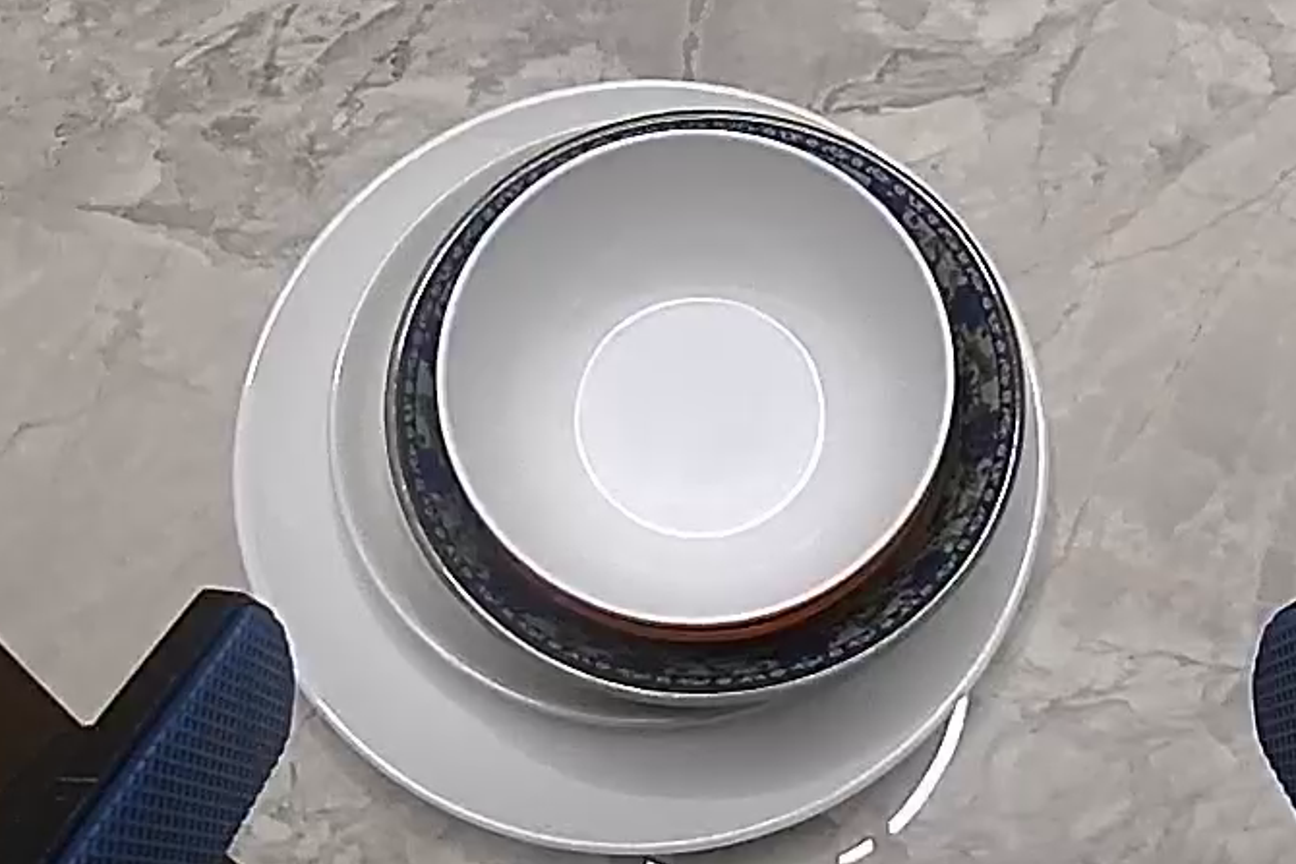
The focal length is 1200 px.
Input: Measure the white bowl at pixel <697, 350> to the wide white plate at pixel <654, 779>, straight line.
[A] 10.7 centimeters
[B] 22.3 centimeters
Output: A
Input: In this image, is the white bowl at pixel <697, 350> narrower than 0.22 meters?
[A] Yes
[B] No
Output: A
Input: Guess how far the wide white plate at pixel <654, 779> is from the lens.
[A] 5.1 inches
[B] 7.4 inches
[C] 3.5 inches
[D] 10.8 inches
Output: D
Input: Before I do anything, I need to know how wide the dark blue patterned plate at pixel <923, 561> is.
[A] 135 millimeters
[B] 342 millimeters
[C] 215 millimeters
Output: A
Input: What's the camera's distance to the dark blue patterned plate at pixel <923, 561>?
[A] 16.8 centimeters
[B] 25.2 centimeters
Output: B
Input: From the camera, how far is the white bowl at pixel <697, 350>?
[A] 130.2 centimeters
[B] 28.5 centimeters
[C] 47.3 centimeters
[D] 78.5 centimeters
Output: B
